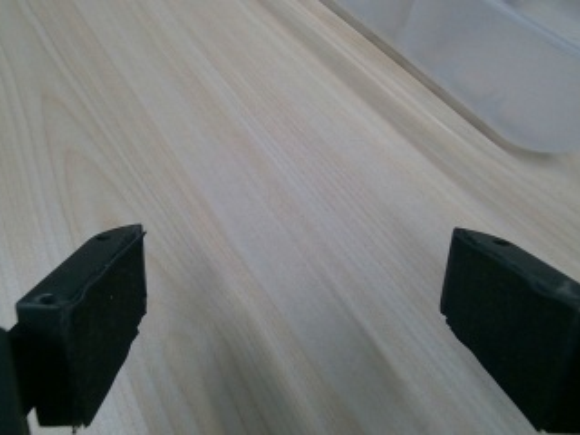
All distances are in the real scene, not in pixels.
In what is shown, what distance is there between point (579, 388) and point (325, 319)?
2.88 inches

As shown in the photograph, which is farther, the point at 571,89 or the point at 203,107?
the point at 203,107

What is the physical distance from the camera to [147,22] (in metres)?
0.212

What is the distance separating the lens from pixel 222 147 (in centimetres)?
16.8

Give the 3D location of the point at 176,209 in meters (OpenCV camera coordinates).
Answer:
(-0.044, -0.003, 0.151)

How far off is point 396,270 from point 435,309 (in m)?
0.018

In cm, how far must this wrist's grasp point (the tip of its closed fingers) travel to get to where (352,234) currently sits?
4.4

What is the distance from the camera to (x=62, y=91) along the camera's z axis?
18.2cm

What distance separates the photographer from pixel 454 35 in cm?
16.1

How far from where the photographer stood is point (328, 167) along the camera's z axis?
16.6 centimetres

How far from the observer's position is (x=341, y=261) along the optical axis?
144 millimetres

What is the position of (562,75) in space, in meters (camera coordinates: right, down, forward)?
(0.089, -0.047, 0.136)

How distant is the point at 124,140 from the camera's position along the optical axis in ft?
0.551

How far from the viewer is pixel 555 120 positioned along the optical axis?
152 mm

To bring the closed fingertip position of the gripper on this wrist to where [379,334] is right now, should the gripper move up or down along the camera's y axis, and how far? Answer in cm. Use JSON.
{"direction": "down", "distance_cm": 3.2}

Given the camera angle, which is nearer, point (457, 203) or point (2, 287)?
point (2, 287)

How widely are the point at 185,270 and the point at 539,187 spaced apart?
142mm

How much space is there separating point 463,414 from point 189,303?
0.091 metres

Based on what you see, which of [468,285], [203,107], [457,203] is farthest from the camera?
[203,107]

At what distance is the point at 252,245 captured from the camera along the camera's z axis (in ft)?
0.476

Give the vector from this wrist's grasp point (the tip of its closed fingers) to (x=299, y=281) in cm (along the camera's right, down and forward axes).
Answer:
(0.5, 1.6, 2.6)

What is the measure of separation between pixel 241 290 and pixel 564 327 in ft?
0.302

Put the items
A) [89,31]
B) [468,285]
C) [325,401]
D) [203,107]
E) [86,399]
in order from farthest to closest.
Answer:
[89,31], [203,107], [325,401], [468,285], [86,399]

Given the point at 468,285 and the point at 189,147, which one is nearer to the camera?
the point at 468,285

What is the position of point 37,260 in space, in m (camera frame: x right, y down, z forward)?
(-0.093, 0.016, 0.137)

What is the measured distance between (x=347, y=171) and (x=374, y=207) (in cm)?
2.0

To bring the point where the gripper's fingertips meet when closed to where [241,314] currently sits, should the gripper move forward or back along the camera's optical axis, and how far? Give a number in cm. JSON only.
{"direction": "forward", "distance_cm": 1.9}
